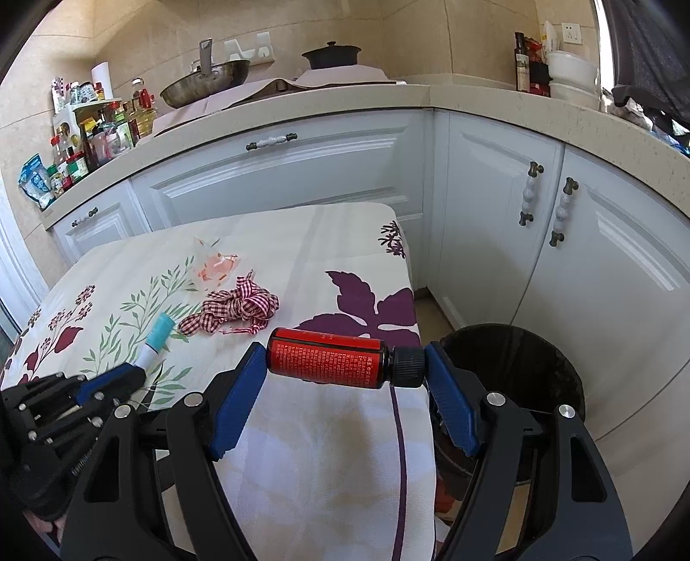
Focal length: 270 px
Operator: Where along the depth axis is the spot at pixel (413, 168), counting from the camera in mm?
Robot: 680 mm
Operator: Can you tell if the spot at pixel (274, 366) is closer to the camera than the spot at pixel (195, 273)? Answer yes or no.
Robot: yes
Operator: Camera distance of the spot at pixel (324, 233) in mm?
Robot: 324 mm
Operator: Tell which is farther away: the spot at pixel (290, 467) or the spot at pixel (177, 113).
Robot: the spot at pixel (177, 113)
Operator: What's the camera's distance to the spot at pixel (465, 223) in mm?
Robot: 625 mm
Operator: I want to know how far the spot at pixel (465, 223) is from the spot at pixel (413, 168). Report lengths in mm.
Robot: 210 mm
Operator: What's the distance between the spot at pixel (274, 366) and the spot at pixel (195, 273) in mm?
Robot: 237 mm
